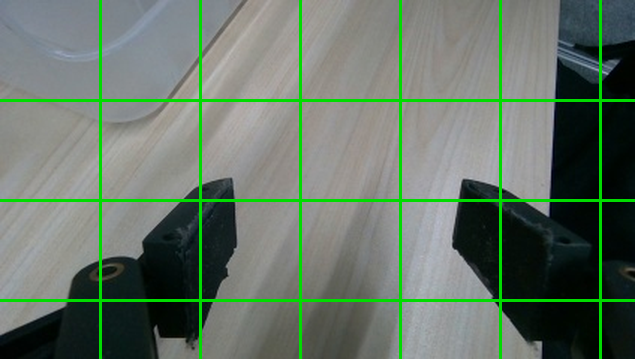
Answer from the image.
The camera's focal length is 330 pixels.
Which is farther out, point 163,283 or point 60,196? point 60,196
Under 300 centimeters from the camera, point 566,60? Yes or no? yes
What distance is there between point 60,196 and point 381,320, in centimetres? 14.6 centimeters
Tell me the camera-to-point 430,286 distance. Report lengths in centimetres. 14.0 centimeters
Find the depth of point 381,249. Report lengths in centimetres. 14.5 centimeters
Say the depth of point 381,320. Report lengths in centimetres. 13.2 centimeters
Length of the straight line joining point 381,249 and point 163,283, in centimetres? 9.8 centimeters
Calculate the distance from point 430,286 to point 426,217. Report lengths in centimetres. 3.1 centimeters
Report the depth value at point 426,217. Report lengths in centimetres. 15.3 centimeters
